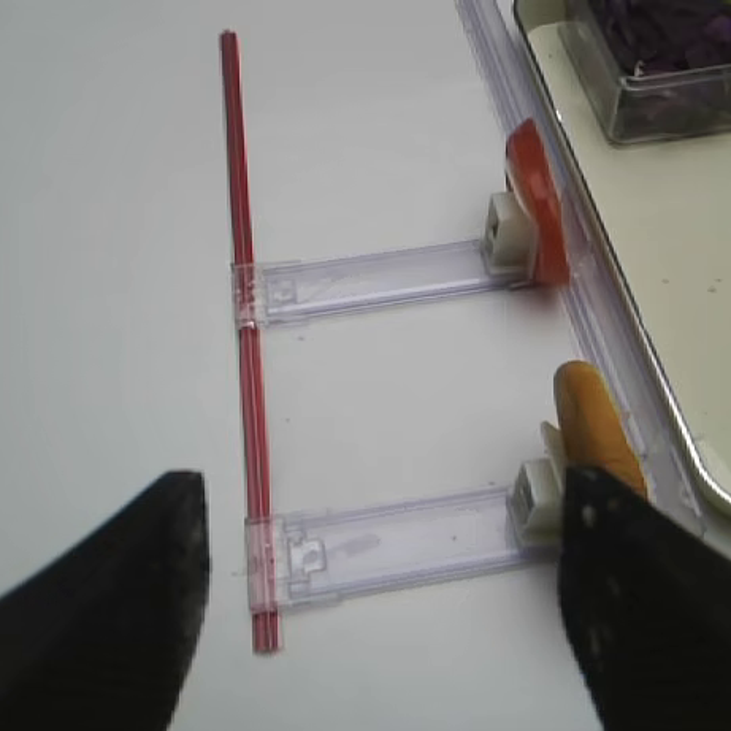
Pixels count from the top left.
(1) To grab the tomato slice, do I steer left or right?
A: right
B: left
Solution: A
(2) How far forward of the tool tip is the tomato slice, along the tool axis?
A: 0.544 m
B: 0.261 m
Solution: B
